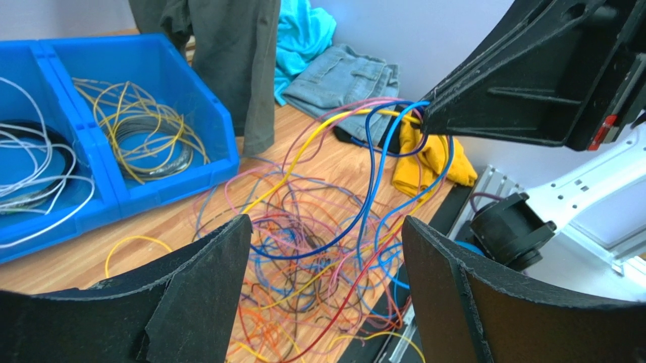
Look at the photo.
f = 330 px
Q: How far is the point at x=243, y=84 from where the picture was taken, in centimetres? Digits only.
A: 47
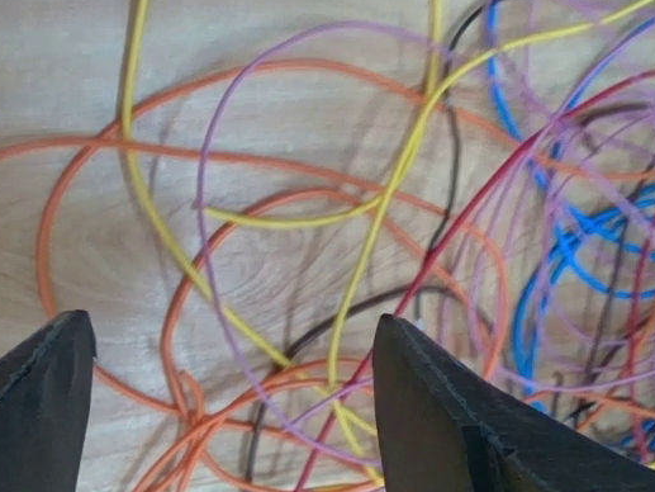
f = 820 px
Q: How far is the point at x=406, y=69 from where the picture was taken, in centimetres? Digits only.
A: 22
